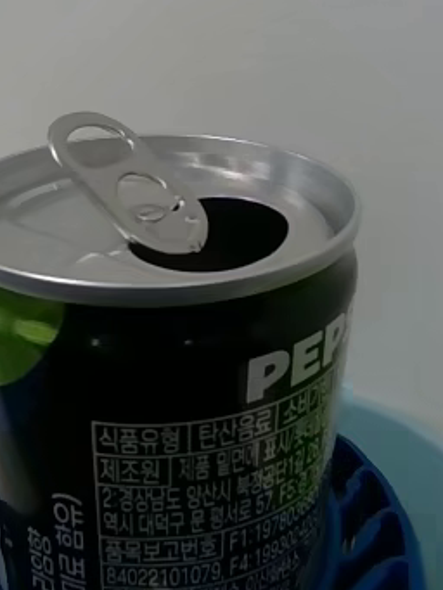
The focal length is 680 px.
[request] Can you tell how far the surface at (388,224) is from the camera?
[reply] 0.298 m
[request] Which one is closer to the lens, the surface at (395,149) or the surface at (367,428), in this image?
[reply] the surface at (395,149)
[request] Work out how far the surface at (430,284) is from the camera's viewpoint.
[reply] 0.299 m
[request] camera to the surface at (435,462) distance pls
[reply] 0.312 m
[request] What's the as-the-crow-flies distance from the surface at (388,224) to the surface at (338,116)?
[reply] 0.051 m
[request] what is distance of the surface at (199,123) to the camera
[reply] 0.334 m
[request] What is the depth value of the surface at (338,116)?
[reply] 0.291 m
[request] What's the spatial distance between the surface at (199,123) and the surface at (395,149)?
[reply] 0.100 m
